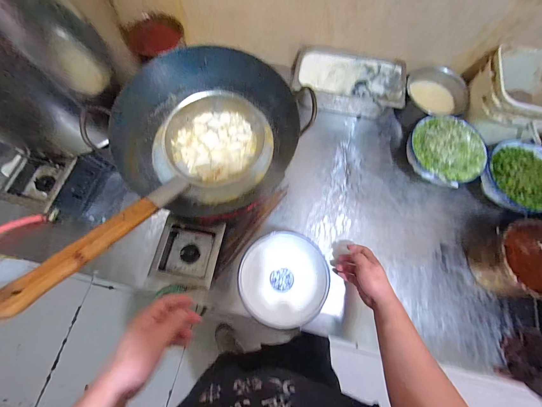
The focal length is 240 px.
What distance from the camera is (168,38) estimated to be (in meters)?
0.825

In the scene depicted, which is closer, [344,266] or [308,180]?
[344,266]

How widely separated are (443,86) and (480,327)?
0.677m

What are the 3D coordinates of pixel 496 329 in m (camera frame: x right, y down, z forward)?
(0.559, 0.312, 0.604)

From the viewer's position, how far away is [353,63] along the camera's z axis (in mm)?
768

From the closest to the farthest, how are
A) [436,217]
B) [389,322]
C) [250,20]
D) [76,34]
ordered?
1. [389,322]
2. [76,34]
3. [436,217]
4. [250,20]

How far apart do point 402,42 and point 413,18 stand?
0.060 m

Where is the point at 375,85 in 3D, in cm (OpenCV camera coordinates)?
(34.5, -39.2, 80.8)

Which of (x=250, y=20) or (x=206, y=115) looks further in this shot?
(x=250, y=20)

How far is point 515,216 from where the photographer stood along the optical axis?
64.3cm

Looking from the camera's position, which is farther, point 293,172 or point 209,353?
point 209,353

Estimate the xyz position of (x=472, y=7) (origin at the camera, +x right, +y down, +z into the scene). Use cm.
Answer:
(49.6, -48.2, 60.1)

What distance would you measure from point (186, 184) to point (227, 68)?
31.2cm

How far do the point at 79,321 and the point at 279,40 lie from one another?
5.319 ft

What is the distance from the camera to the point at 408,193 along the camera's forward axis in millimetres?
707

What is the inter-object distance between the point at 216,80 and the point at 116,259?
0.525m

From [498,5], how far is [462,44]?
0.096 m

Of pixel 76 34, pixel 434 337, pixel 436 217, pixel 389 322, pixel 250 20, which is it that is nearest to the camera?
pixel 389 322

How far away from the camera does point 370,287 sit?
0.476 meters

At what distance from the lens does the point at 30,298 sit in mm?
288

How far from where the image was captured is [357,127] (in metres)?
0.770

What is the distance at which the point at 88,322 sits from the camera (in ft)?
4.248

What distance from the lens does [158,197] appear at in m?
0.463
